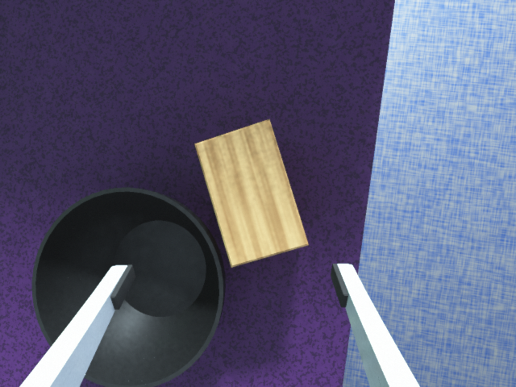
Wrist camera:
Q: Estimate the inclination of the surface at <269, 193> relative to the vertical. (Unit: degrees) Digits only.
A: 90
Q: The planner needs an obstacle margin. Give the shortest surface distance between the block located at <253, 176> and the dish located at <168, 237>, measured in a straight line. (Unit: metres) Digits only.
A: 0.012
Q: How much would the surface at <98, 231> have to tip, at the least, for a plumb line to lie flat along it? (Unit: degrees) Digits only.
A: 31
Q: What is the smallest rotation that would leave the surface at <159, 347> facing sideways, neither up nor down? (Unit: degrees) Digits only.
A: 29
